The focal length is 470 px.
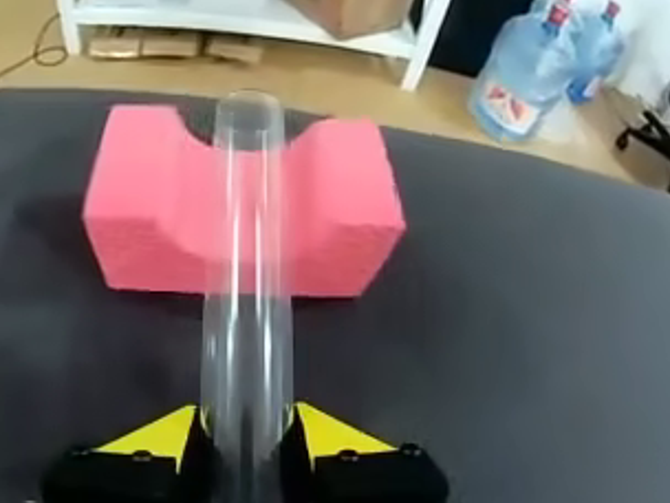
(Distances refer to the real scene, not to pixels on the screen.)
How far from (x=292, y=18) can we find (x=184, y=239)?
1.364 metres

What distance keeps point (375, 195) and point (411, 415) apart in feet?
0.219

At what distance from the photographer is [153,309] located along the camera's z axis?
0.132m

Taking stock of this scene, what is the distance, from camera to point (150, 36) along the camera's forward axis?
132.3 centimetres

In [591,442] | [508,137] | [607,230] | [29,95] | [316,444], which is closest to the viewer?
[316,444]

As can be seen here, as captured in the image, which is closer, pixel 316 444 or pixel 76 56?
pixel 316 444

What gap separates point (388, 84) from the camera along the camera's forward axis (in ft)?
4.866

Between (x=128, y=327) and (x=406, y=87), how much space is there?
1507 millimetres

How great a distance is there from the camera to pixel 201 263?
118mm

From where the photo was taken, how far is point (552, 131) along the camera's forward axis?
156.9 cm

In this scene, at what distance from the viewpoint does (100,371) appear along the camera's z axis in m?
0.117

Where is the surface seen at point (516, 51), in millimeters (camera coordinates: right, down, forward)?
(570, -589, 1245)

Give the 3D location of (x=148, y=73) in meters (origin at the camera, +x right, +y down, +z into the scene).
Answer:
(-0.561, -0.553, 1.283)

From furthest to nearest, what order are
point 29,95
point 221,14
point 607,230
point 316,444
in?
1. point 221,14
2. point 607,230
3. point 29,95
4. point 316,444

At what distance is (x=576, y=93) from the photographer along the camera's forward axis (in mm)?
1702

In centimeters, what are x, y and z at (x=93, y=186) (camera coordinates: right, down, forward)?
(-6.0, -1.6, 10.4)

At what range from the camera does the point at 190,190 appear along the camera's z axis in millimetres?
117

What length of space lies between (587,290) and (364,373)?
0.368 feet

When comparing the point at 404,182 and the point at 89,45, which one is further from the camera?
the point at 89,45

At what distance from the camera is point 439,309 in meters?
0.157

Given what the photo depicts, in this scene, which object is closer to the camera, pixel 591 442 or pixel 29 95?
pixel 591 442

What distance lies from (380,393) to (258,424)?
51mm

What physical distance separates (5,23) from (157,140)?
1906 millimetres
